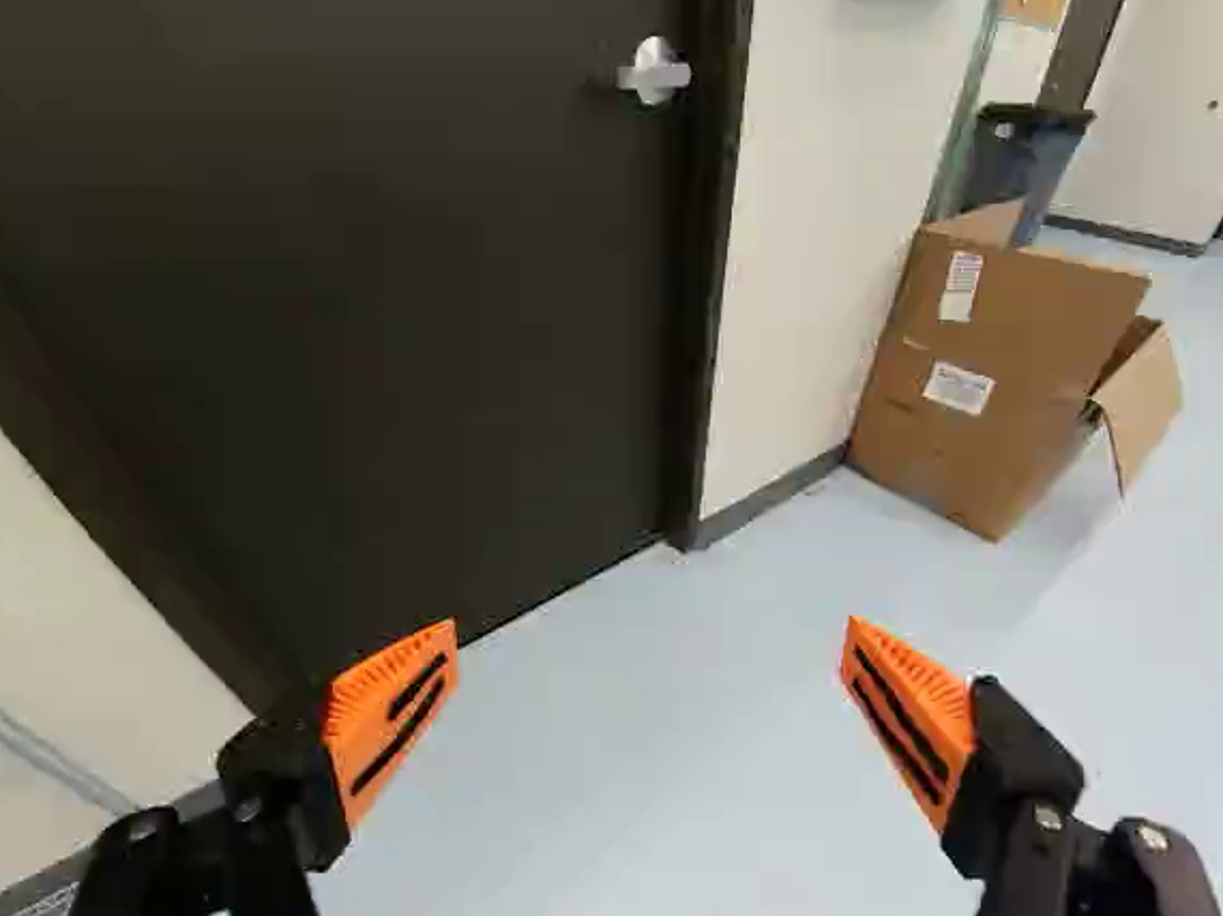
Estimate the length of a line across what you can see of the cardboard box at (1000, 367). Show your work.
Actual span ≈ 74.2 cm
Opposite edges: (893, 314), (1153, 444)
Span in the image = √((1153 - 893)² + (444 - 314)²) = 291 px
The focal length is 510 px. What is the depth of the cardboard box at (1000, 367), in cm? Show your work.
Distance from the camera = focal length · actual span / span in the image = 510 · 74.2 / 291 = 130.0 cm
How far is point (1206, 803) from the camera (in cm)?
90.2
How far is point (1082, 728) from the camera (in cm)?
102.3
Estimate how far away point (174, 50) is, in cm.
52.5
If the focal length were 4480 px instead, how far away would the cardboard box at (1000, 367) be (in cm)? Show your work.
Distance from the camera = focal length · actual span / span in the image = 4480 · 74.2 / 291 = 1142.3 cm
